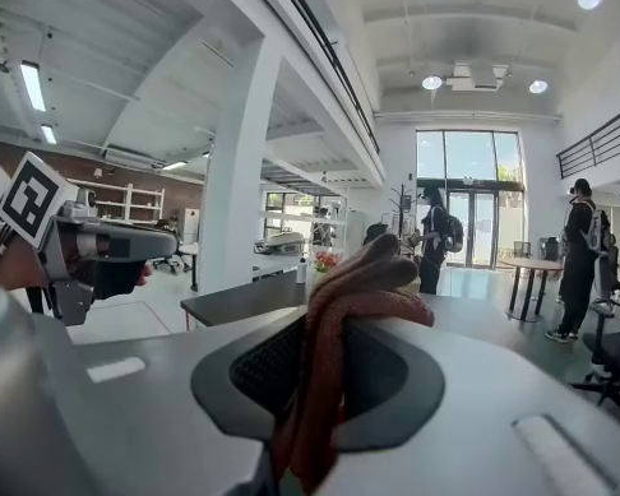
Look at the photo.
Question: Q: distance between point (456, 259) and point (206, 283) (m)?
Answer: 6.05

Question: camera to point (412, 174) longer than camera to point (387, 46)? Yes or no?
Answer: yes

Question: Find the distance between point (250, 267) and point (412, 174). (Unit: m)
Answer: 5.38

Question: How far off is point (461, 105) from whoever took this picture (m)?
Answer: 3.38

Question: Which is the more faraway one, point (380, 110) or point (206, 283)?
Answer: point (380, 110)

Question: Check whether the distance from the camera to point (250, 267) is below 0.53 metres. Yes or no?
Answer: no

Question: what is distance between point (461, 105) and point (380, 110)
(Unit: m)
Answer: 2.38

Question: Tell me how far into the scene point (456, 259) sits, measured from the camera. (Unit: m)
Answer: 4.74

